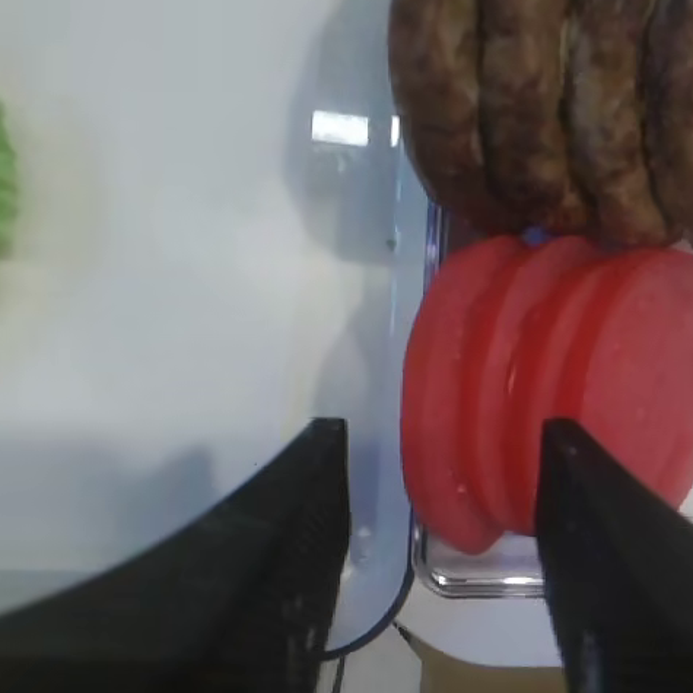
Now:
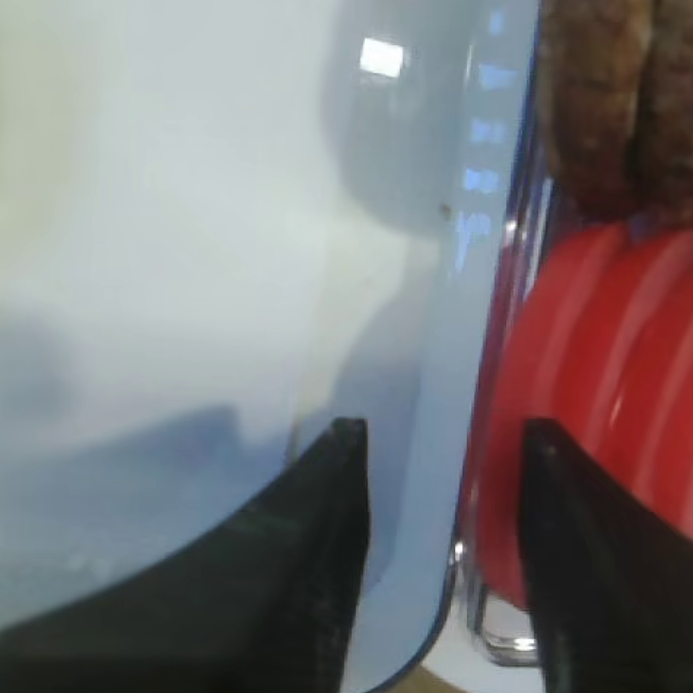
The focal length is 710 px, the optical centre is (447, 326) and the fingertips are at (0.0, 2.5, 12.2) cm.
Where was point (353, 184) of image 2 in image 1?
[315, 229]
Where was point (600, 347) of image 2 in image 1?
[487, 330]
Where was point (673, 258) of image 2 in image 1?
[556, 258]
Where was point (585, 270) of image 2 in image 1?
[468, 271]
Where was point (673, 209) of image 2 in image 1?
[537, 218]
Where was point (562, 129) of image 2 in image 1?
[425, 163]
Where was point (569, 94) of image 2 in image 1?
[422, 138]
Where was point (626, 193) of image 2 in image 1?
[500, 209]
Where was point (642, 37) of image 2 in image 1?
[470, 93]
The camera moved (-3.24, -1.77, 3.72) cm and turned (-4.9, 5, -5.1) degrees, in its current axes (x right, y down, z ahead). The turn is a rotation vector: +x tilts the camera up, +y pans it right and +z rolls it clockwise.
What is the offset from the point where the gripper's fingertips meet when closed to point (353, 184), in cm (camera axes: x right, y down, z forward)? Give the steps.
Match in image 1: (315, 229)
Lens distortion: small
Corrected for the turn = (315, 229) rotated by (4.9, -5, 5.1) degrees = (259, 149)
Disparity in x = 259 - 353 = -94 px
Pixels from centre = 259 - 447 = -188 px
Depth = (focal length · move right - pixels from centre · move ahead) / disparity = (710 · (-3.24) - (-188) · 3.72) / (-94) = (-2300.4 - (-699.36)) / (-94) = -1601.04 / (-94) = 17.0 cm
Right of the camera = (x - centre x) · depth / focal length = (353 - 447) · 17.0 / 710 = -2.3 cm
Down from the camera = (y - centre y) · depth / focal length = (184 - 326) · 17.0 / 710 = -3.4 cm
Offset = (right, down, depth) - fingertips = (-2.3, -3.4, 17.0) - (0.0, 2.5, 12.2) = (-2.3, -5.9, 4.8) cm
Would closing now pinch that exact spot? no
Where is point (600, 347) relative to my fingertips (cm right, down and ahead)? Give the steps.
Match in image 1: (487, 330)
Lens distortion: small
Corrected for the turn = (487, 330) rotated by (4.9, -5, 5.1) degrees = (427, 270)
Disparity in x = 427 - 600 = -173 px
Pixels from centre = 427 - 447 = -20 px
Depth = (focal length · move right - pixels from centre · move ahead) / disparity = (710 · (-3.24) - (-20) · 3.72) / (-173) = (-2300.4 - (-74.4)) / (-173) = -2226 / (-173) = 12.9 cm
Right of the camera = (x - centre x) · depth / focal length = (600 - 447) · 12.9 / 710 = 2.8 cm
Down from the camera = (y - centre y) · depth / focal length = (347 - 326) · 12.9 / 710 = 0.4 cm
Offset = (right, down, depth) - fingertips = (2.8, 0.4, 12.9) - (0.0, 2.5, 12.2) = (2.8, -2.1, 0.7) cm
Would closing now pinch that exact spot? maybe
